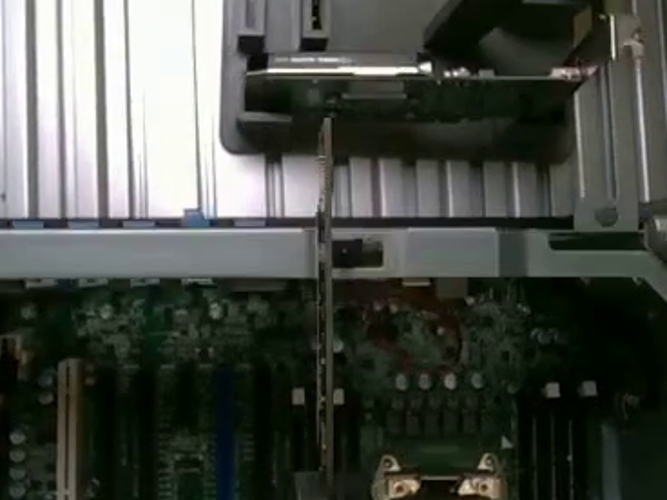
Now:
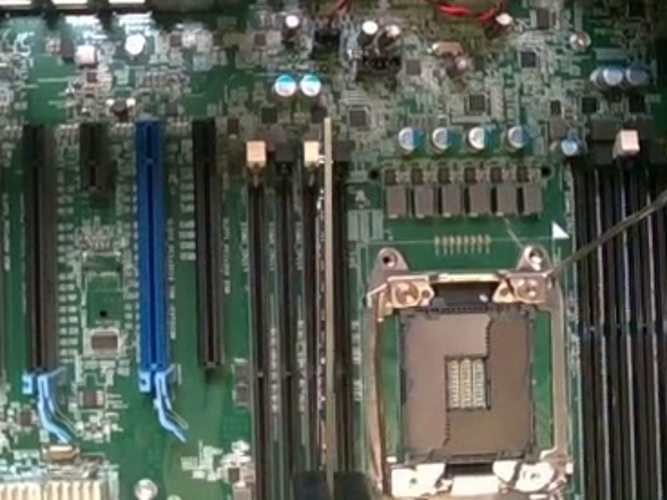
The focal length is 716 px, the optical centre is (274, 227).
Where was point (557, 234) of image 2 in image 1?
[505, 445]
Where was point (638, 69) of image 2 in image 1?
[563, 332]
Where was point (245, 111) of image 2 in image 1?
[290, 358]
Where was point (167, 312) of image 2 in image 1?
[234, 497]
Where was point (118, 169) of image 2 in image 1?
[202, 395]
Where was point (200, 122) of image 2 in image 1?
[259, 365]
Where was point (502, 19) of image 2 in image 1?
[468, 300]
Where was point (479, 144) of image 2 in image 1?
[451, 386]
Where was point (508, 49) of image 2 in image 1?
[473, 314]
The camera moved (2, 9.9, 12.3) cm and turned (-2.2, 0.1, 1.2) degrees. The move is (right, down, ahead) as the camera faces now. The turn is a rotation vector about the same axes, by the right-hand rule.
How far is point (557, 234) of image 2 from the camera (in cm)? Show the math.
Match in image 1: (505, 445)
Lens distortion: small
Without the rotation = (505, 445) rotated by (2.2, -0.1, -1.2) degrees = (505, 410)
Parallax in y = 410 - 234 = 176 px
Pixels from centre = 410 - 227 = 183 px
Depth = (focal length * move down - pixels from centre * move ahead) / parallax = (716 * 9.9 - 183 * 12.3) / 176 = (7088.4 - 2250.9) / 176 = 4837.5 / 176 = 27.5 cm
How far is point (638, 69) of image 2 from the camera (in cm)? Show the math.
Match in image 1: (563, 332)
Lens distortion: small
Without the rotation = (563, 332) rotated by (2.2, -0.1, -1.2) degrees = (562, 298)
Parallax in y = 298 - 69 = 229 px
Pixels from centre = 298 - 227 = 71 px
Depth = (focal length * move down - pixels from centre * move ahead) / parallax = (716 * 9.9 - 71 * 12.3) / 229 = (7088.4 - 873.3) / 229 = 6215.1 / 229 = 27.1 cm
